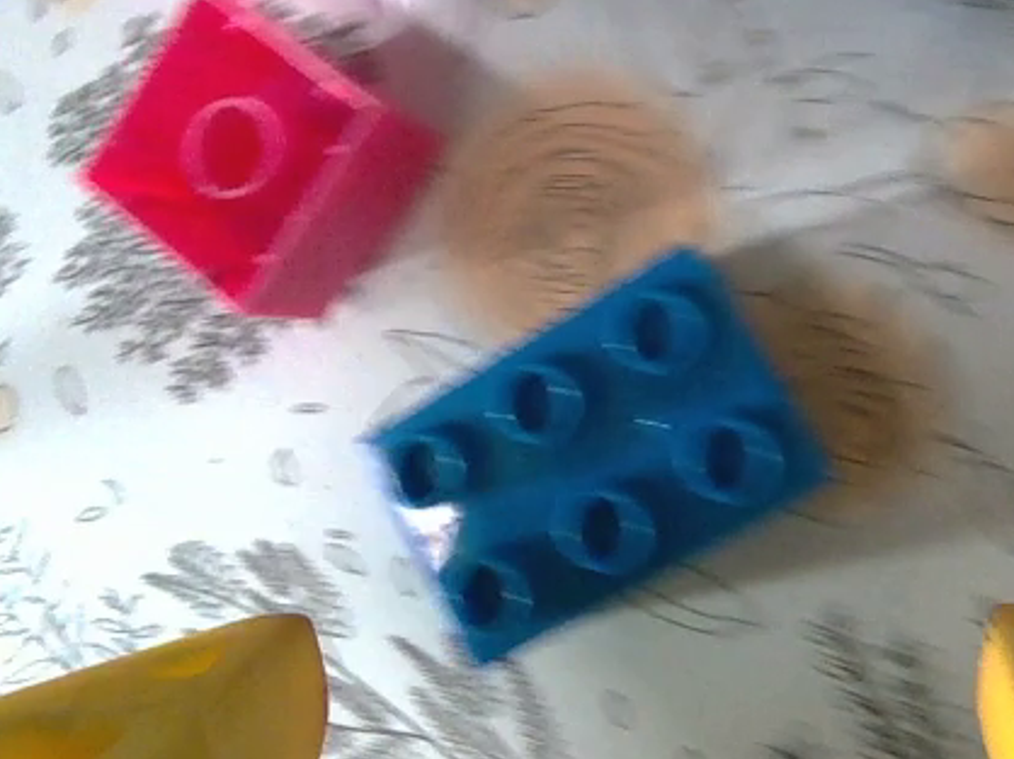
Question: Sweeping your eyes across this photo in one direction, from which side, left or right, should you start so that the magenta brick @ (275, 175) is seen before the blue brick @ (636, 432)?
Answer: left

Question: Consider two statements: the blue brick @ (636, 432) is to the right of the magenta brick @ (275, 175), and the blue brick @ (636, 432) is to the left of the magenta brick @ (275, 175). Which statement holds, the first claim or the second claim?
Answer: the first claim

